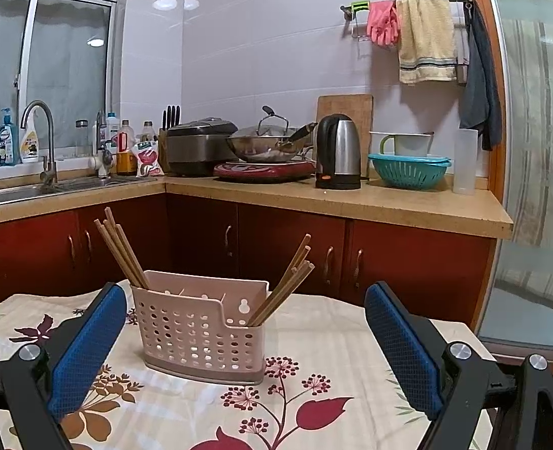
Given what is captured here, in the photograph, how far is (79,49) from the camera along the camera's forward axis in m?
1.319

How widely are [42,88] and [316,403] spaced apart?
1789mm

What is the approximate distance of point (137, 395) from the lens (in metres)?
0.362

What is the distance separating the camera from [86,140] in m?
1.407

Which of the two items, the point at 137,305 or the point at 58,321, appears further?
the point at 58,321

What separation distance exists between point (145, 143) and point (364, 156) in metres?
0.994

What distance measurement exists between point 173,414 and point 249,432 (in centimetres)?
10.3

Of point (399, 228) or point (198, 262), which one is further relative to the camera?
point (198, 262)

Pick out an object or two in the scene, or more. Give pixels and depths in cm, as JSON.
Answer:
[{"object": "caddy", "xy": [202, 333], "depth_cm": 39.0}]

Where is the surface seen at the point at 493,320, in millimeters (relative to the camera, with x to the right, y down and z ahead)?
(1105, 497, 1255)

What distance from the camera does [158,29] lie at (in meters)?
1.525

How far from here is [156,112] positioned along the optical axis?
1650 millimetres

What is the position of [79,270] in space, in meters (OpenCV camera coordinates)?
(-0.635, 0.162, 0.871)

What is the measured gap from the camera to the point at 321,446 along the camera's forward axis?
303mm

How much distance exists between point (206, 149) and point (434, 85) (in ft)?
3.166

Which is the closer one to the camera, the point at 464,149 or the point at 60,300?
the point at 60,300

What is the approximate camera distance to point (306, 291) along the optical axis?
877mm

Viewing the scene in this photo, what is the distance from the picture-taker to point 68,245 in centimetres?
82.9
